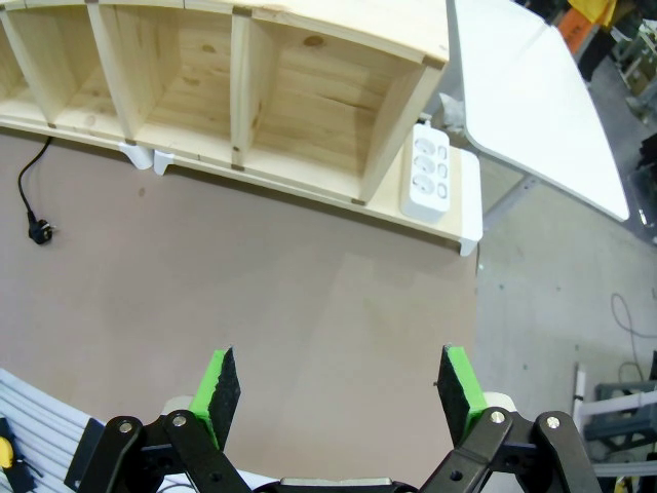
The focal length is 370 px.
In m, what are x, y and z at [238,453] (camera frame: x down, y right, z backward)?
(0.264, -0.121, -0.435)

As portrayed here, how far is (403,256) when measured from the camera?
0.606 m

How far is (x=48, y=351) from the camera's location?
422 mm

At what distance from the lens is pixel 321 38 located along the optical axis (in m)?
0.495

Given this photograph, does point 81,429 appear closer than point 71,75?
Yes

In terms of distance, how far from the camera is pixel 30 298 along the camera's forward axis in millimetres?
442

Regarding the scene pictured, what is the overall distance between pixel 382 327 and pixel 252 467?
0.279 metres

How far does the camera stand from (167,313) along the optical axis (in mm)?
489

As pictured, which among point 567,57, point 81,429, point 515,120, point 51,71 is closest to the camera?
point 81,429

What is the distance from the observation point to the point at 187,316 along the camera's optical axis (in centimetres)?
49.5

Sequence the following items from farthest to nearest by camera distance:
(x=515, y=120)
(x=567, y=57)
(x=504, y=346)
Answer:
(x=504, y=346), (x=567, y=57), (x=515, y=120)

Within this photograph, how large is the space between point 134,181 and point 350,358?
45.1 cm

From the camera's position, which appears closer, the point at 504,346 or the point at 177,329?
the point at 177,329

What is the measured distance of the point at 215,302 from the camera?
20.14 inches

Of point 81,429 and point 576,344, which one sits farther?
point 576,344

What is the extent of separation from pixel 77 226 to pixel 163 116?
229mm

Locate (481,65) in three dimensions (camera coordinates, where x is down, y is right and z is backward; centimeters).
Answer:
(-56.3, 45.5, -94.3)

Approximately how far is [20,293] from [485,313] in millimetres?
1707

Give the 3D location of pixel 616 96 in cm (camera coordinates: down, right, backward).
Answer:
(-189.0, 342.9, -317.6)

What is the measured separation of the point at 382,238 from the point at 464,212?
15.2 cm

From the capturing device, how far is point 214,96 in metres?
0.571

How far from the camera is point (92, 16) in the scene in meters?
0.303

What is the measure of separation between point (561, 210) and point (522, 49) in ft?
4.287
